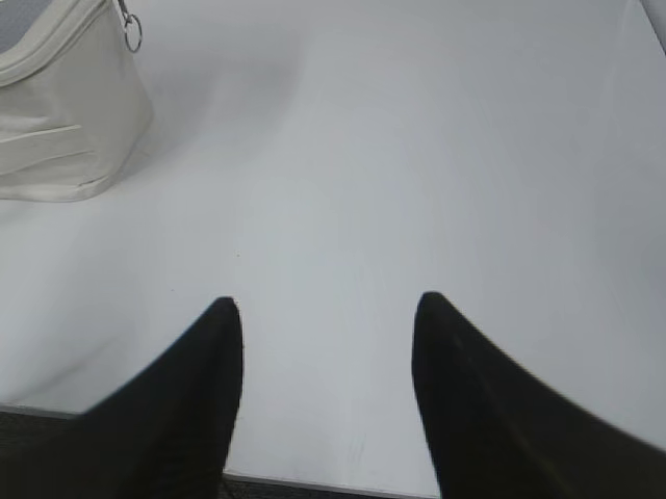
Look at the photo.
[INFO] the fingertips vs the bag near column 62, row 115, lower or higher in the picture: lower
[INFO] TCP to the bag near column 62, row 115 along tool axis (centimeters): 26.6
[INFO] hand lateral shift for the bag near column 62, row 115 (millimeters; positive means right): -182
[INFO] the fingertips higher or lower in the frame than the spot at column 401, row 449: higher
